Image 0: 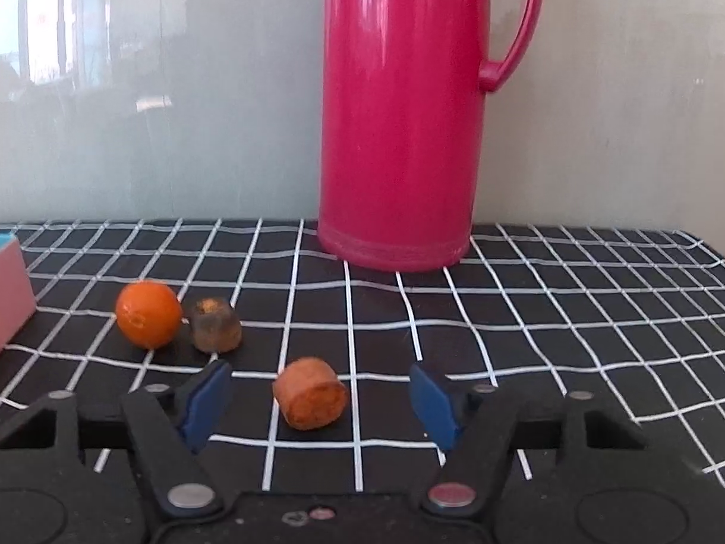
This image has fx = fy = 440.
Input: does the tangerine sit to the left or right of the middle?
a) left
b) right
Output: a
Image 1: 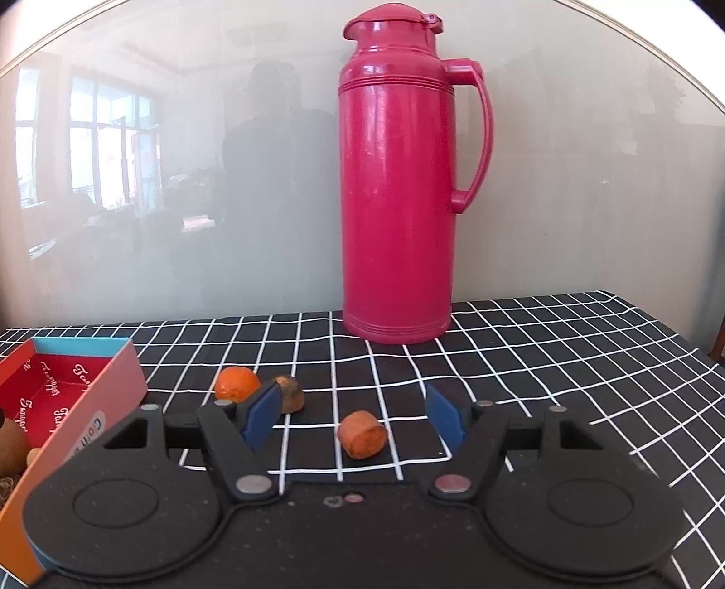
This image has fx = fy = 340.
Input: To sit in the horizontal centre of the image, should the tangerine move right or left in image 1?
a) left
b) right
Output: b
